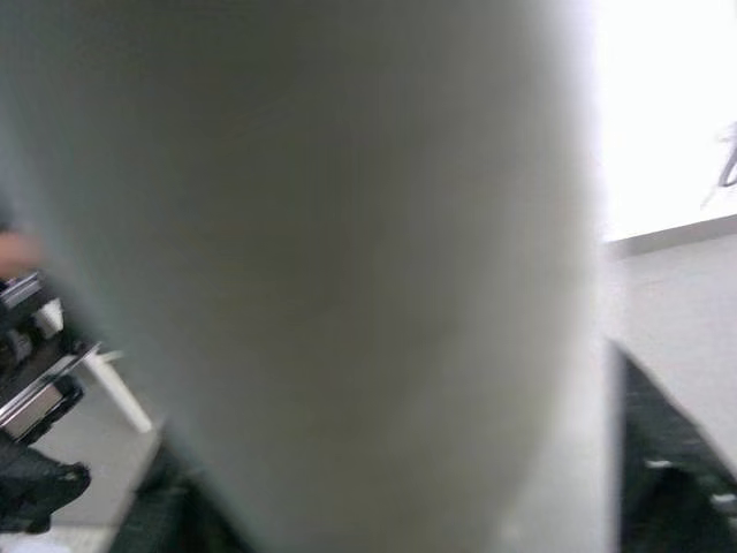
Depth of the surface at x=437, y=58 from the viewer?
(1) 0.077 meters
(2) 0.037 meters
1
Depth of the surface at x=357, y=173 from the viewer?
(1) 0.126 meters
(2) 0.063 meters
2
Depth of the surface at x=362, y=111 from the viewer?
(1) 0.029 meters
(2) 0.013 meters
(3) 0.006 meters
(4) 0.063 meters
4
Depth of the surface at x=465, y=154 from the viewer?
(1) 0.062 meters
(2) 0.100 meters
1
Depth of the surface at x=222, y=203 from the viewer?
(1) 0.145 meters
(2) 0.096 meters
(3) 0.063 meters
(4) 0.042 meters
3
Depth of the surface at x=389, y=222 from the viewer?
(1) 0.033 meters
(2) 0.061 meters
2
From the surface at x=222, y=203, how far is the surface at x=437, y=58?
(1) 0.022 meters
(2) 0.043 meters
2
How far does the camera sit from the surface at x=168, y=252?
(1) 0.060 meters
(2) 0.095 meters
1
